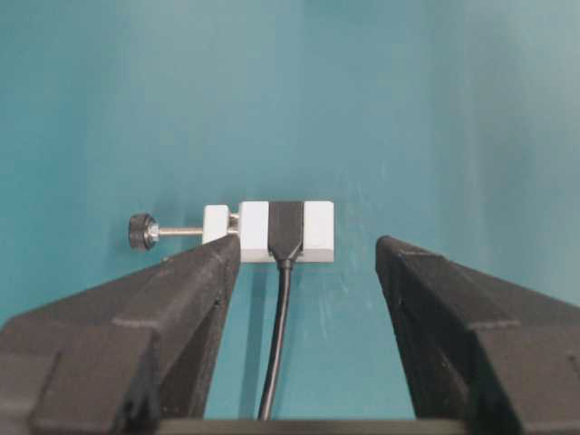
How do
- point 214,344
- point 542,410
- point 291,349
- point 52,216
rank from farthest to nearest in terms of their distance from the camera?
point 52,216 → point 291,349 → point 214,344 → point 542,410

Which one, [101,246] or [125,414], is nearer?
[125,414]

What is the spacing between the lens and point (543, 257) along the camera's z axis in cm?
29.1

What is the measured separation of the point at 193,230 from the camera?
0.290m

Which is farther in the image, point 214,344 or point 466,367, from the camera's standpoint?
point 214,344

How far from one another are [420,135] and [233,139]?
105mm

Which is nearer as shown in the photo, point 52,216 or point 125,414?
point 125,414

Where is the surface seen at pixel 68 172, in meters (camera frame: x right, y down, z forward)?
(-0.119, -0.024, 0.323)

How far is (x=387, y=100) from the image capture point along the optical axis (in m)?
0.329

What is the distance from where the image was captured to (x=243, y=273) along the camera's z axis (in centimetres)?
29.7

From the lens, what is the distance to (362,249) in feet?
0.978

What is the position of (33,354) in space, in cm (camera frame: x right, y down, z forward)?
(-3.9, 2.2, 9.1)

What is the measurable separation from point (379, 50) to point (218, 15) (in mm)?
101

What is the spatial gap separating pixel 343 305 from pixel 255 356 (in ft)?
0.165

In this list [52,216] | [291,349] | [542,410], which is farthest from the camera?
[52,216]

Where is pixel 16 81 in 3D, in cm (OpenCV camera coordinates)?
(-15.9, -8.1, 34.7)

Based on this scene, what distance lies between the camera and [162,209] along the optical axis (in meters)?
0.312

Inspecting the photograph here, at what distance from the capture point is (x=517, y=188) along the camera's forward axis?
305 mm

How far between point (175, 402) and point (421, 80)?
0.872 feet

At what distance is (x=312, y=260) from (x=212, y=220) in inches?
2.12

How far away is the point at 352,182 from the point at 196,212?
0.086m

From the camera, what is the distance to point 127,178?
1.050ft

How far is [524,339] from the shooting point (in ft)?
0.290
